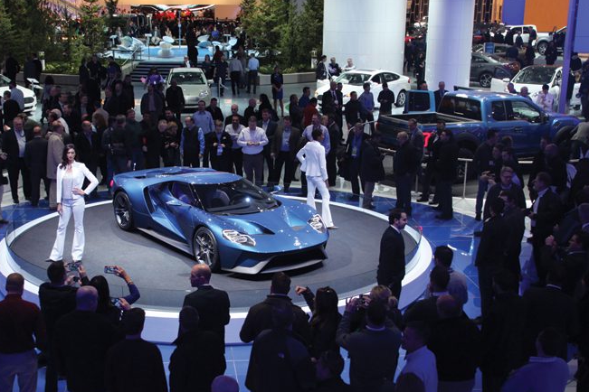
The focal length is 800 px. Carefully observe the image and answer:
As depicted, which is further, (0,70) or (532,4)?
(532,4)

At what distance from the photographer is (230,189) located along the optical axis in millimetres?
11638

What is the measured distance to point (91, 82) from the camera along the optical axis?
21633mm

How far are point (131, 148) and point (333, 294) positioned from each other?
9.24 meters

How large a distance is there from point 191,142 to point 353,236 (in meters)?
4.38

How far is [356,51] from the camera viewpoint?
2947 cm

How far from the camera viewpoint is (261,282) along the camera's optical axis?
10525mm

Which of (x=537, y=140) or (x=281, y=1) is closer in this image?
(x=537, y=140)

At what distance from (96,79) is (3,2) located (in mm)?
12453

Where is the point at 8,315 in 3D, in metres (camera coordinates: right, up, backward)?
(-2.35, -0.99, -6.45)

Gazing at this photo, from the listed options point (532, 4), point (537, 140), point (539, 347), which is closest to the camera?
point (539, 347)

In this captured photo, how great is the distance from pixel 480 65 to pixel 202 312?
30.4m

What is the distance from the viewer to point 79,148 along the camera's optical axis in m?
14.8

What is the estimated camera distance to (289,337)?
6.03 m

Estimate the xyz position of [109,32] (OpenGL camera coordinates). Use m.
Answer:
(-8.57, 7.55, -36.94)

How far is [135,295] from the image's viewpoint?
776 cm

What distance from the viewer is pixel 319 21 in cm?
3324

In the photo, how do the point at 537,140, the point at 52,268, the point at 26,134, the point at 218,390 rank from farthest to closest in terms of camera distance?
1. the point at 537,140
2. the point at 26,134
3. the point at 52,268
4. the point at 218,390

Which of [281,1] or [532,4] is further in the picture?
[532,4]

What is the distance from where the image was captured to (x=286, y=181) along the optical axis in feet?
52.4

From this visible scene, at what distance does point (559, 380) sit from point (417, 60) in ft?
107

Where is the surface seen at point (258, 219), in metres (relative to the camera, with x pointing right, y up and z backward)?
(-0.49, -0.33, -10.87)

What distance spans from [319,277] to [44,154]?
19.6 ft
